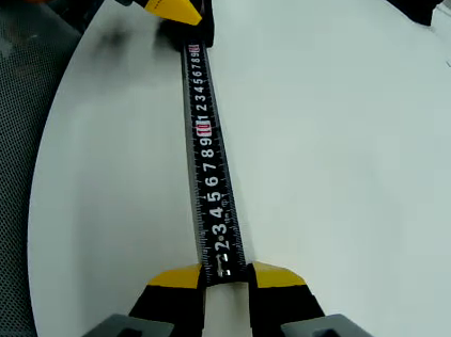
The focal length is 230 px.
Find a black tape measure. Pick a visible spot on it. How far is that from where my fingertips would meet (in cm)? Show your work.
Where the fingertips would meet: pixel (227, 262), depth ≈ 12.5 cm
Black tape measure: pixel (217, 229), depth ≈ 12.1 cm
Ahead = object depth - fingertip depth = 12.1 - 12.5 = -0.4 cm
Right of the fingertips ≈ -0.6 cm
Down from the fingertips ≈ -2.2 cm
Total distance = √(ahead² + right² + down²) = √((-0.4)² + (-0.6)² + (-2.2)²) = 2.3 cm
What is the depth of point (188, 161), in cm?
15.4
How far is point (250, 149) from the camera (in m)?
0.158
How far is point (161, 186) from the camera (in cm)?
15.1
